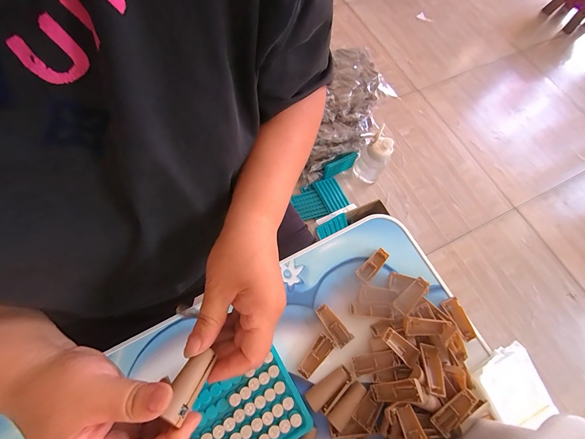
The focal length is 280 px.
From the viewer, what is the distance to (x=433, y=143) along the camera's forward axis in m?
1.08

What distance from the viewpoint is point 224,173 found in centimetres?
23.8

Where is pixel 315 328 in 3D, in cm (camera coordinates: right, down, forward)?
(2.7, 12.6, 32.0)

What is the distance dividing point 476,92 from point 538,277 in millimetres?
784

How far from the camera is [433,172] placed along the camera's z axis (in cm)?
102.7

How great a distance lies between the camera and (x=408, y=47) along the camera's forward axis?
4.176 feet

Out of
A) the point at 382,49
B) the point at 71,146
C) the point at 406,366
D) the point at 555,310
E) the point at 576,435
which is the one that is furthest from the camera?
the point at 382,49

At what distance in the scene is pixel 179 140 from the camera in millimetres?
201

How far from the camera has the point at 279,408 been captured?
0.915 ft

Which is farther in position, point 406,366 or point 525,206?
point 525,206

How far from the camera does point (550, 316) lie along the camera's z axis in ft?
2.77

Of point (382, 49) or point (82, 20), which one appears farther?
point (382, 49)

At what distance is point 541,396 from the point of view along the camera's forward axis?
0.30m

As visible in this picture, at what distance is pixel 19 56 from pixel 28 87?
17 mm

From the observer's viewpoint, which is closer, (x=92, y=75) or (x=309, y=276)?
(x=92, y=75)

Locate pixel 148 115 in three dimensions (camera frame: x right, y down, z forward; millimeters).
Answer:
(-93, -67, 178)

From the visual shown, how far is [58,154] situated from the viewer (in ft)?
0.59

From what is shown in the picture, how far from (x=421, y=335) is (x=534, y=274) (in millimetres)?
853

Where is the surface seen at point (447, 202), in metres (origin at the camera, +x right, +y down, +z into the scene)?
(0.552, -0.061, 0.983)

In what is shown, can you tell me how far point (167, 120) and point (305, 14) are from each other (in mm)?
128

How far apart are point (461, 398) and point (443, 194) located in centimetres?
84.0

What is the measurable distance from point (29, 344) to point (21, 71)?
7.37 inches

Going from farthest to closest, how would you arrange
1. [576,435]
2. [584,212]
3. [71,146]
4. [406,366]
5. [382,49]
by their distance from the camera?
1. [382,49]
2. [584,212]
3. [406,366]
4. [576,435]
5. [71,146]
